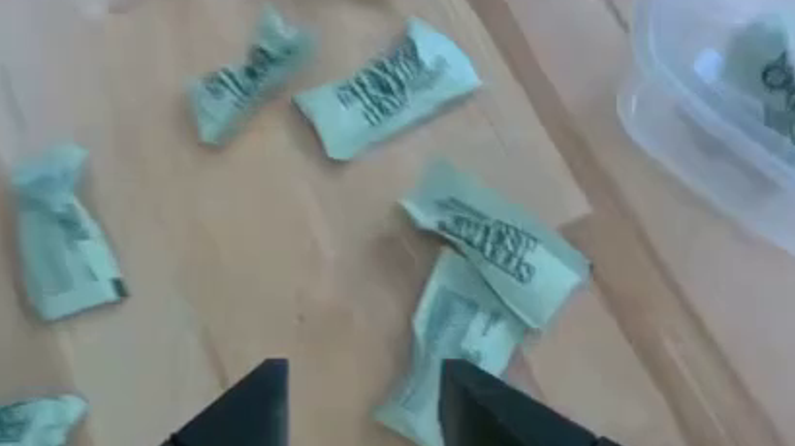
Input: What up/down adjustment of the end effector, in its own frame, centers it on the packet at <363, 107>, in metres? A rough figure will do. Format: JSON Use signs: + is down.
Output: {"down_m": -0.04}
Input: After a 0.06 meters push forward along its pointing axis, is the end effector still shy of the packet at <363, 107>? Format: JSON
Output: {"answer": true}
